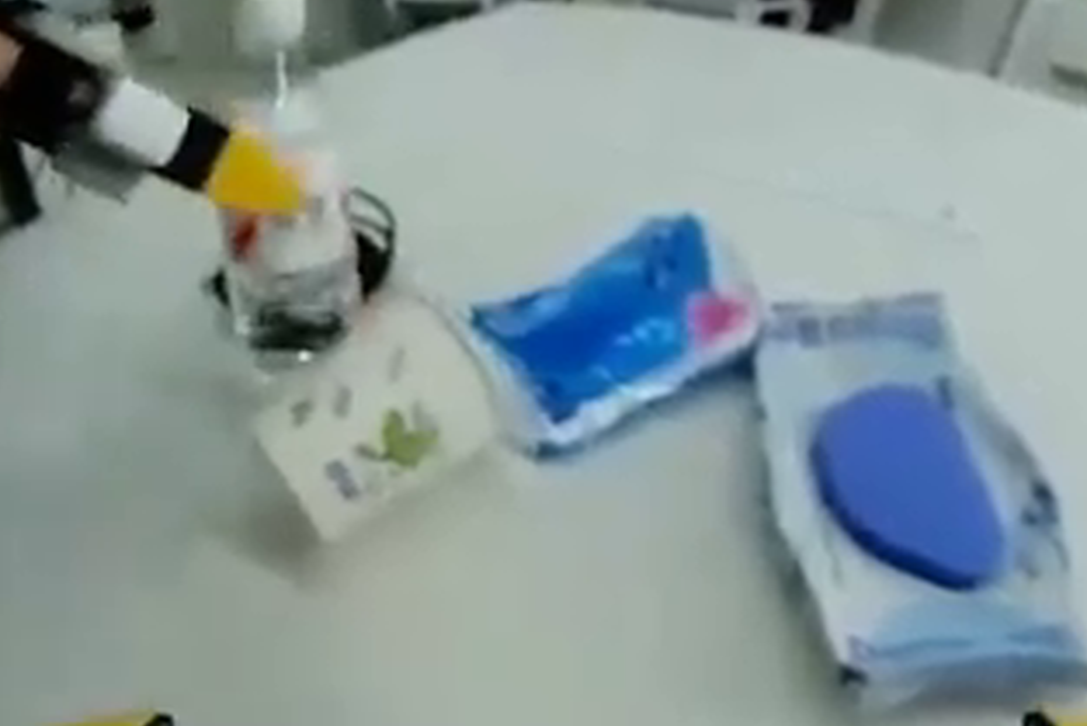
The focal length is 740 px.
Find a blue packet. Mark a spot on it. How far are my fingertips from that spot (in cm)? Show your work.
Where the fingertips would meet: pixel (653, 704), depth ~ 12.8 cm
Blue packet: pixel (602, 345), depth ~ 33.1 cm
Ahead = object depth - fingertip depth = 33.1 - 12.8 = 20.3 cm
Right of the fingertips ~ -0.7 cm
Down from the fingertips ~ -8.1 cm
Distance = sqrt(ahead**2 + right**2 + down**2) = sqrt(20.3**2 + (-0.7)**2 + (-8.1)**2) = 21.9 cm
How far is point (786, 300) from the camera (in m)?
0.352
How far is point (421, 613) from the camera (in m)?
0.239
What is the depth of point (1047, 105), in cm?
78.0
